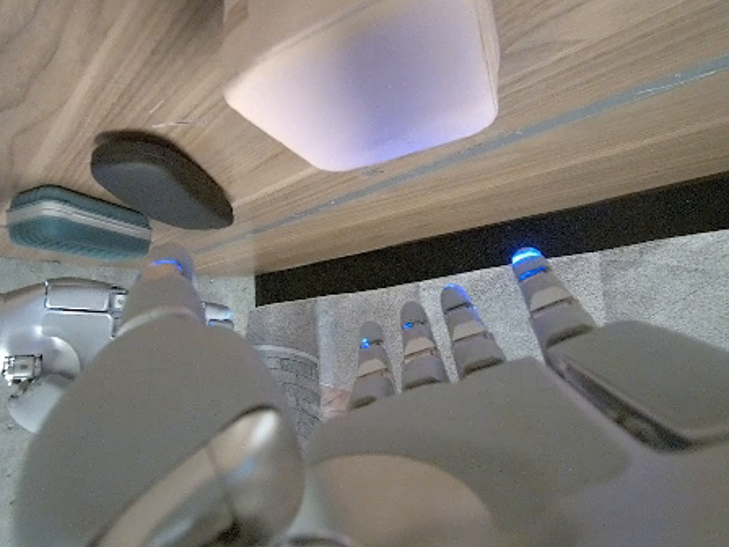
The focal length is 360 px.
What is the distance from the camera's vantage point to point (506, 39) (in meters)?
0.200

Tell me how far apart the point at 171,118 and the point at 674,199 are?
51.0 cm

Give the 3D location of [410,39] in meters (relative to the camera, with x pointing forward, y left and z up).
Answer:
(0.118, -0.013, 0.066)

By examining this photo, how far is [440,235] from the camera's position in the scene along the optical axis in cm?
59.5

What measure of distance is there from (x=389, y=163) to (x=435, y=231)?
0.867ft

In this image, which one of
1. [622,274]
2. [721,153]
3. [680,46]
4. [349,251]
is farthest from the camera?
[349,251]

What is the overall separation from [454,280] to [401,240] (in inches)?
4.76

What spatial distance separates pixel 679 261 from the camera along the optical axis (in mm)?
402

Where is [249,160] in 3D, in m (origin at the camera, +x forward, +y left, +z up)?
(0.299, 0.098, 0.087)

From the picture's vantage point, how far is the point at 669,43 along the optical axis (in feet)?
0.712

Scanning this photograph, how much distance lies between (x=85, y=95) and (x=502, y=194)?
391 millimetres

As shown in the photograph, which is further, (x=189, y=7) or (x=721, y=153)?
(x=721, y=153)

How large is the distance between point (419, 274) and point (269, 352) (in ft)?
1.195

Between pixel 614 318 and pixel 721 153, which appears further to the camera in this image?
pixel 614 318

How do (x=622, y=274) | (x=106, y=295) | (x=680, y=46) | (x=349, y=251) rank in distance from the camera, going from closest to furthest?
1. (x=680, y=46)
2. (x=106, y=295)
3. (x=622, y=274)
4. (x=349, y=251)

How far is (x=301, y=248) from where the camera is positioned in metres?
0.635

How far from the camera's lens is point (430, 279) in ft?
1.948

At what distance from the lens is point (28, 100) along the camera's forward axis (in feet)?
0.660

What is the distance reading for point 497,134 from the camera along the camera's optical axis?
29.5 centimetres

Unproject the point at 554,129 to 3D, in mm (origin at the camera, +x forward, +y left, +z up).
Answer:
(296, -140, 99)

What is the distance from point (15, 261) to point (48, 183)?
430 mm

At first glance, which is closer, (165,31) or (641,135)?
(165,31)

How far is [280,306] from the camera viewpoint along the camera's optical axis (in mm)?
745
